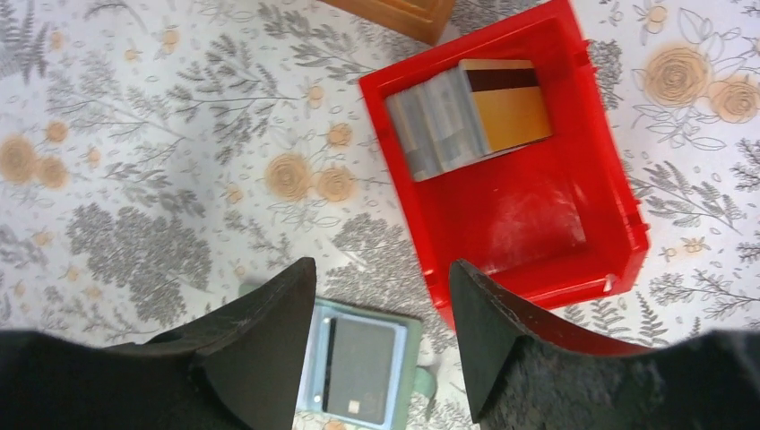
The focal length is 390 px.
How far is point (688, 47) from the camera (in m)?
0.256
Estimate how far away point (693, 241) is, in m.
0.269
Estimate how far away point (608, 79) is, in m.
0.267
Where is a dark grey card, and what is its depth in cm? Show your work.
Position in the image: (359, 358)
Opposite edges: (327, 367), (389, 374)
Size in the image = sqrt((389 - 327)**2 + (374 - 367)**2) = 62 px
Real size ~ 5.1 cm
Distance = focal length * real size / size in the image = 390 * 5.1 / 62 = 32.1 cm
